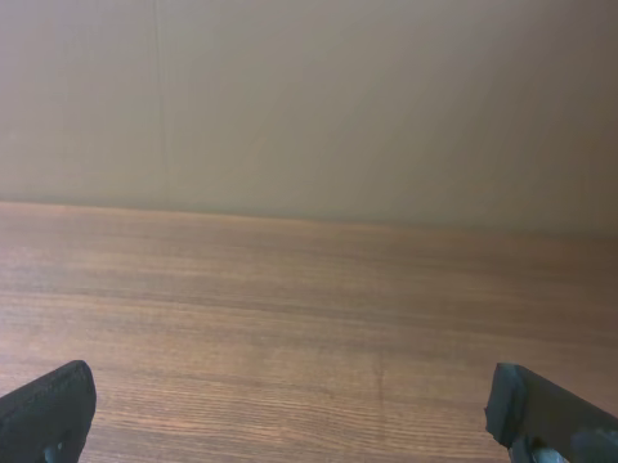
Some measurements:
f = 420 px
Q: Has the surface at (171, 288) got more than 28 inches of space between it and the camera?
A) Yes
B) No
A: B
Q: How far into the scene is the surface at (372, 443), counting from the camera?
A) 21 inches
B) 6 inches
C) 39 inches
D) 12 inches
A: D
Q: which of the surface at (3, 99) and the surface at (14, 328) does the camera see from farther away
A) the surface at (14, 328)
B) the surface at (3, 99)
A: B
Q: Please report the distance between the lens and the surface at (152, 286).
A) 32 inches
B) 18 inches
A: B
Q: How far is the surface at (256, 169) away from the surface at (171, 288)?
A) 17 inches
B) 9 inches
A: B
